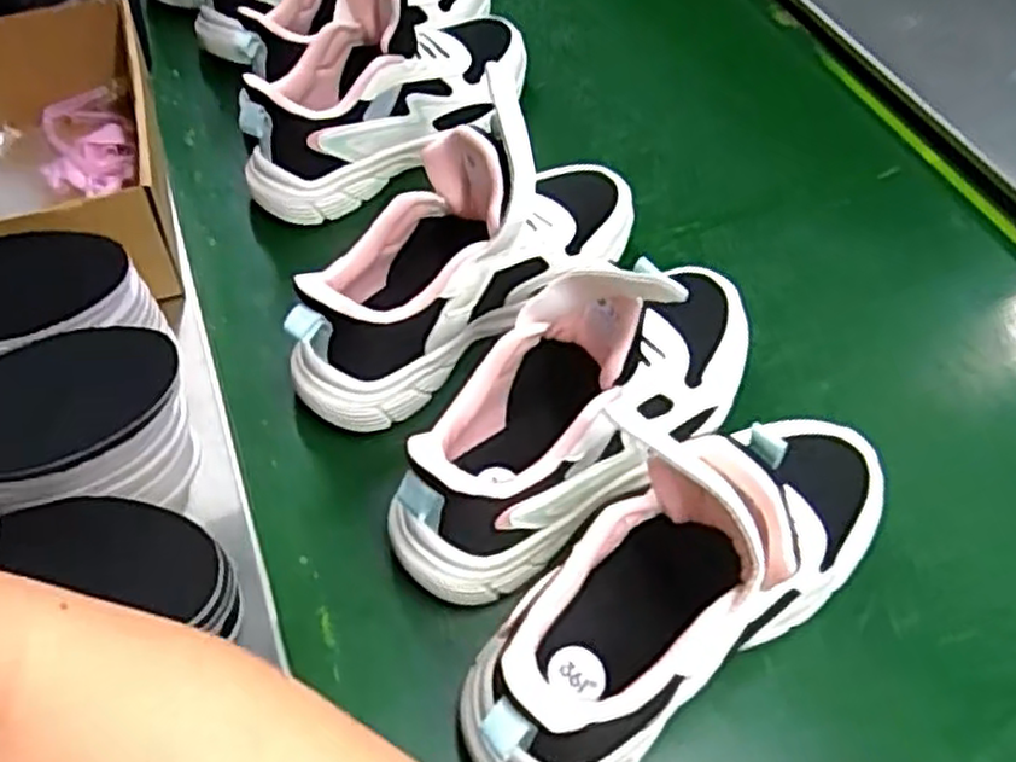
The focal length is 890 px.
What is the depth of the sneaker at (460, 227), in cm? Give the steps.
Edge pixels: (584, 165), (338, 429)
Physical span across the view ≈ 22.0 cm
Apparent span = √((584 - 338)² + (429 - 165)²) = 361 px
Depth = focal length · physical span / apparent span = 890 · 22.0 / 361 = 54.2 cm
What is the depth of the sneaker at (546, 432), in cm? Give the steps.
Edge pixels: (393, 556), (732, 283)
Physical span across the view ≈ 23.1 cm
Apparent span = √((732 - 393)² + (556 - 283)²) = 435 px
Depth = focal length · physical span / apparent span = 890 · 23.1 / 435 = 47.3 cm
